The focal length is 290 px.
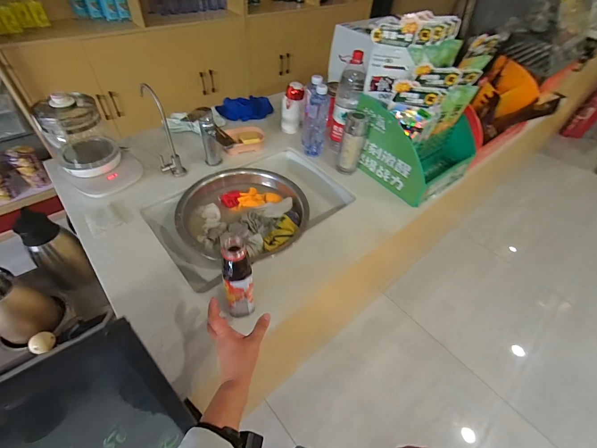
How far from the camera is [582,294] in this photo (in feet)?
6.240

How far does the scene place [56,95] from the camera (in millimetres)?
714

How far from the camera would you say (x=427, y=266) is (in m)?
1.697

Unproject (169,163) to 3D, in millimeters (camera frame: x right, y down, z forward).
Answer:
(-384, -180, 869)

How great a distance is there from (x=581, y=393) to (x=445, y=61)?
1.738 metres

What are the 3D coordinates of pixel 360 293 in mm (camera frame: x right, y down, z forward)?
(327, 367, 1540)

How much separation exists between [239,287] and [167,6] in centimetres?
189.0

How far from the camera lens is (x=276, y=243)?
77.9 cm

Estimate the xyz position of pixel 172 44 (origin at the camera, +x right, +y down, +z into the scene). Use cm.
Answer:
(-72.2, -102.6, 166.9)

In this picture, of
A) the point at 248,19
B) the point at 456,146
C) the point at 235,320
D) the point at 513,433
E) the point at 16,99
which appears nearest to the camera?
the point at 235,320

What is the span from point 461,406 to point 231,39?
2255 millimetres

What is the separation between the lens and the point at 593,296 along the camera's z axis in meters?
1.878

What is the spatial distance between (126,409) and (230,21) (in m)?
2.029

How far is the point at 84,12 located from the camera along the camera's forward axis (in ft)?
4.907

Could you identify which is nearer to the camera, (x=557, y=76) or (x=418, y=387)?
(x=418, y=387)

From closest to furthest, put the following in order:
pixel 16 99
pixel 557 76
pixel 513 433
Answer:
1. pixel 513 433
2. pixel 16 99
3. pixel 557 76

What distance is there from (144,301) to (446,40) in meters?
1.037

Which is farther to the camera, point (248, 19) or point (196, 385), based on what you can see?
point (248, 19)

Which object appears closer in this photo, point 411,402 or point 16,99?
point 411,402

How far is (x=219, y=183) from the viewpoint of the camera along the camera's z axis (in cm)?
82.7

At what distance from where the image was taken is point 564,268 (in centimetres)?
201.7

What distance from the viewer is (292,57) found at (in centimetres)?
225.4

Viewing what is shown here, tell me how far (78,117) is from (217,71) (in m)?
1.364
